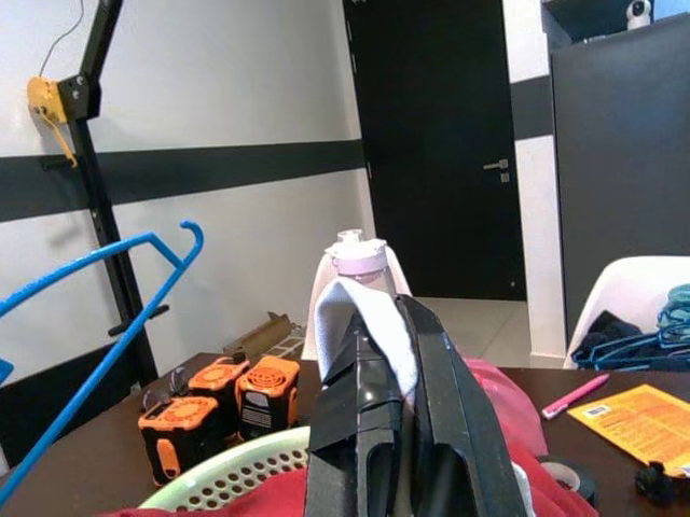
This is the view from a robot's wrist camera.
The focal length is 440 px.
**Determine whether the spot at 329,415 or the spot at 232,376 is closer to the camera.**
the spot at 329,415

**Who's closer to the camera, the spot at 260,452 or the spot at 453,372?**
the spot at 453,372

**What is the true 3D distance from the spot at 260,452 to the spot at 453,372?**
~340 millimetres

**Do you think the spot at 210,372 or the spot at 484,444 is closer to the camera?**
the spot at 484,444

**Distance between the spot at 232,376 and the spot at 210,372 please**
~34 millimetres

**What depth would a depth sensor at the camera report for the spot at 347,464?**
~65 millimetres

